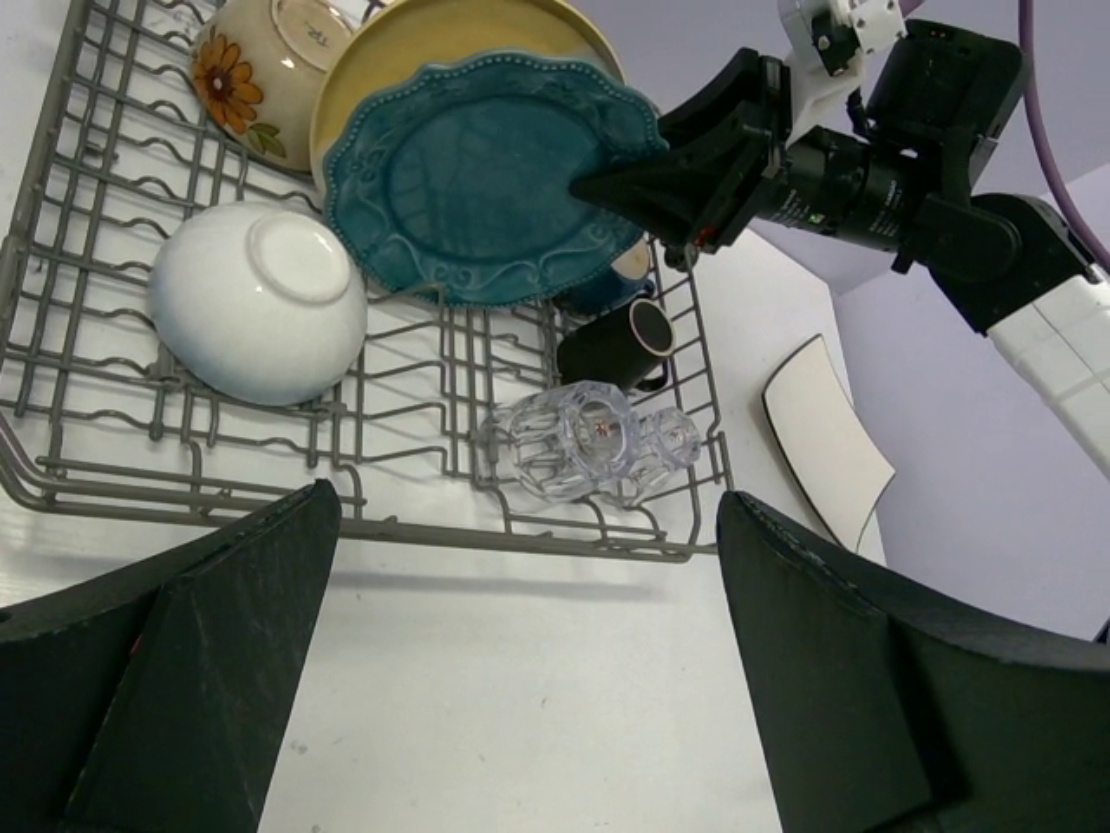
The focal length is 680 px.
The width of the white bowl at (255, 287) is 0.110 m.
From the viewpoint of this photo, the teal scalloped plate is 0.397 m away.
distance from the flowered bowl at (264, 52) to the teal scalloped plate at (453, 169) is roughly 0.135 m
